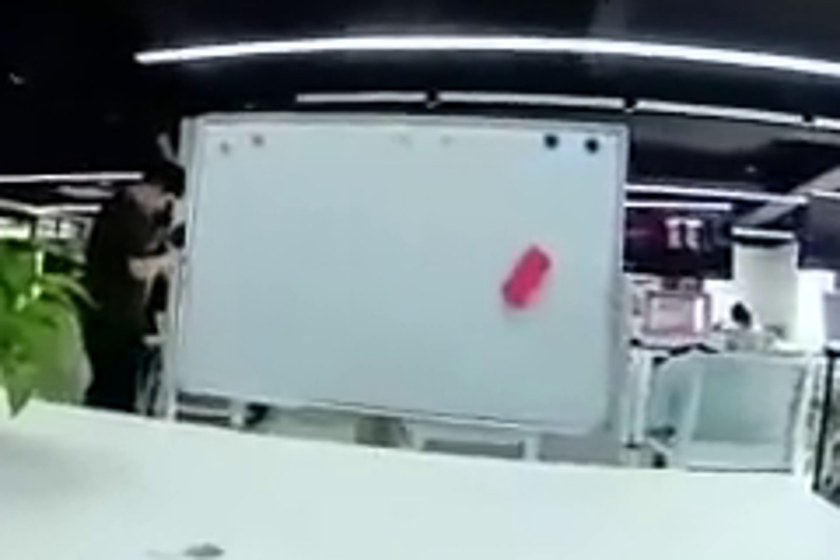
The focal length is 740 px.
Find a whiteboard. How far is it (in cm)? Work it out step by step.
Location: (351, 239)
Endpoints: (187, 261), (620, 279)
Span in pixels = √((620 - 187)² + (279 - 261)²) = 433 px
Physical span ≈ 89.6 cm
Distance = focal length × physical span / span in pixels = 740 × 89.6 / 433 = 153.1 cm
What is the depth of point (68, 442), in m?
1.03
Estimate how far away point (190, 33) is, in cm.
426.6
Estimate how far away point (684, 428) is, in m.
2.34
